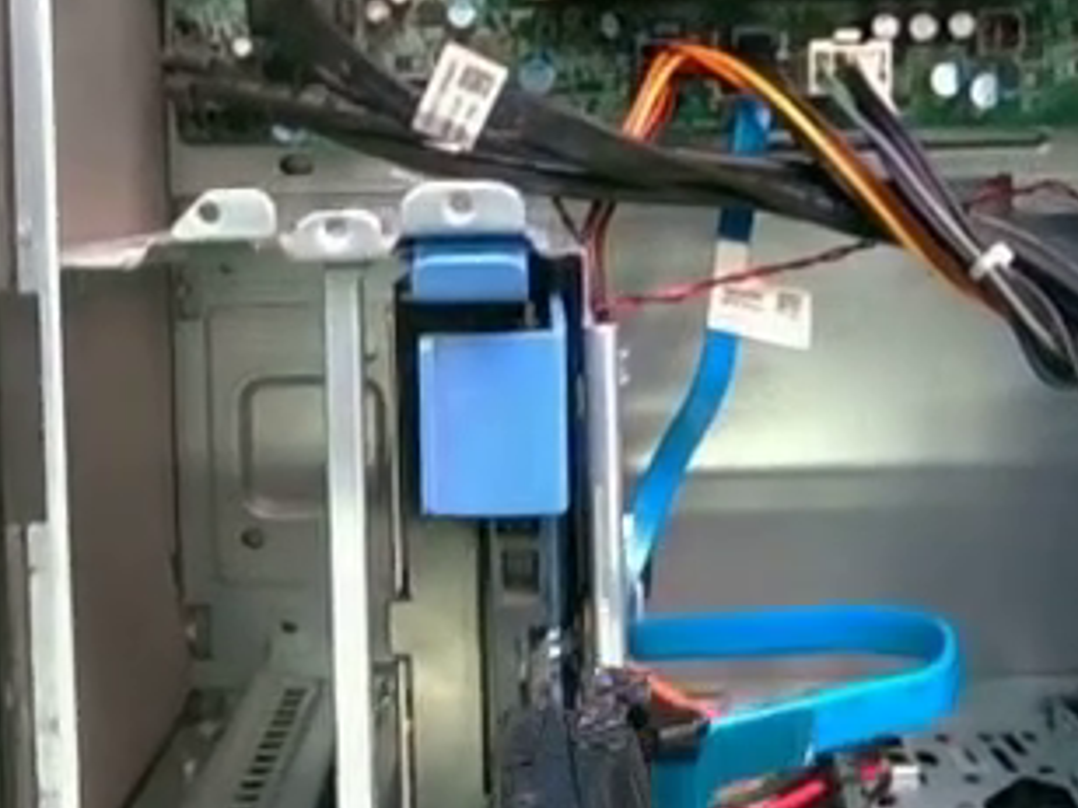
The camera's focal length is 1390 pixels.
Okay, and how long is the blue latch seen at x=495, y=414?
4.0 cm
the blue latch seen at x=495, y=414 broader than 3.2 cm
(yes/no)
no
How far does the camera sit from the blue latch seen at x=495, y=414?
19.9 cm
